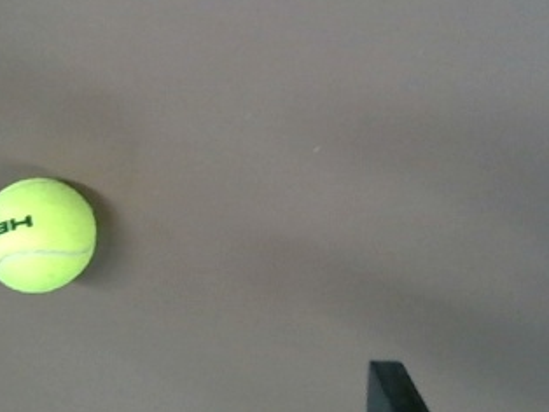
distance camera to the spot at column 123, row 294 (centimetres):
42.5
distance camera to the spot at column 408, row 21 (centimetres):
33.4
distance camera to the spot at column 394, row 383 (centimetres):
14.0
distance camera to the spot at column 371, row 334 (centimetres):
40.7
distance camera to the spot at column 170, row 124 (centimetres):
37.6
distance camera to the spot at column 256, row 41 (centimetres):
34.9
